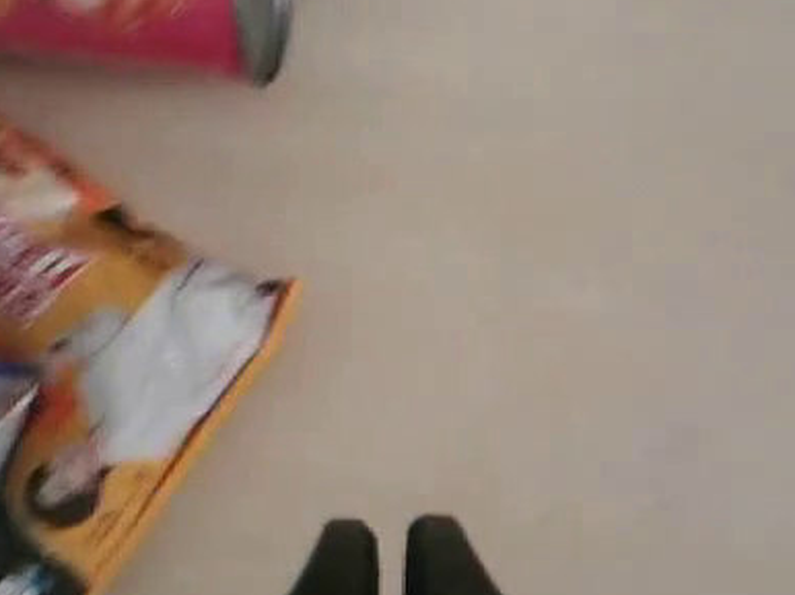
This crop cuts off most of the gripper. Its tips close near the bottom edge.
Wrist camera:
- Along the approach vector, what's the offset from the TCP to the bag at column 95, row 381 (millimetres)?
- 165 mm
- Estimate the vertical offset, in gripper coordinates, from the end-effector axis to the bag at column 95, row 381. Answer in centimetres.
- Down by 4.6 cm
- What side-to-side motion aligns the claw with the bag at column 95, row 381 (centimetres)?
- Left by 8.4 cm
